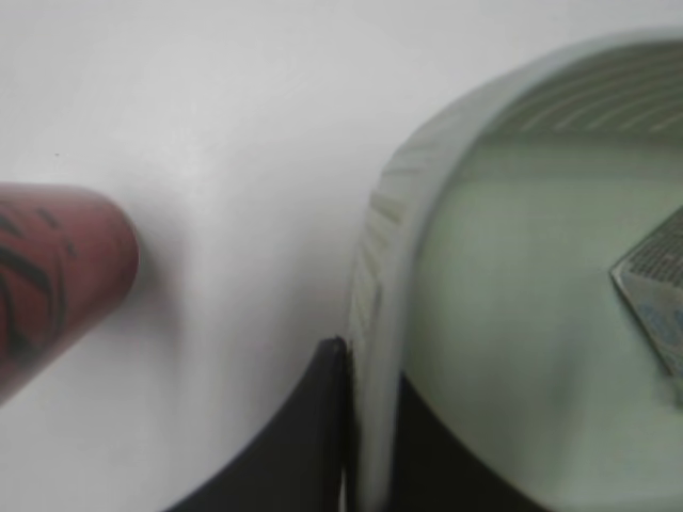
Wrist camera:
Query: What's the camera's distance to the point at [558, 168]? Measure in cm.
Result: about 18.8 centimeters
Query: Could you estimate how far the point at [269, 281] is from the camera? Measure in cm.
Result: about 20.6 centimeters
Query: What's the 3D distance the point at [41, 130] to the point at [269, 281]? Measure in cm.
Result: about 9.7 centimeters
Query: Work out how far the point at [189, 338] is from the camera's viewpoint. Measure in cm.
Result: about 20.3 centimeters
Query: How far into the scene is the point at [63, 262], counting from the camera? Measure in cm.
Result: about 12.3 centimeters
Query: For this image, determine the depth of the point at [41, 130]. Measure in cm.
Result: about 18.7 centimeters
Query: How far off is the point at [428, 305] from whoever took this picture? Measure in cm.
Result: about 18.8 centimeters
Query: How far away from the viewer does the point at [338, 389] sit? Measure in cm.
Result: about 9.5 centimeters
